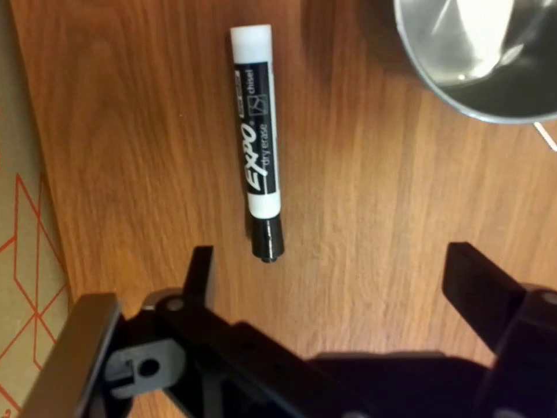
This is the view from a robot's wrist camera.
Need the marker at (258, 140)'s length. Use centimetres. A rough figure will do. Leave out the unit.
12
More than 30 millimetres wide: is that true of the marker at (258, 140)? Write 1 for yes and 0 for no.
0
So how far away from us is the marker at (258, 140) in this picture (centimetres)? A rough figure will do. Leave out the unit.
20
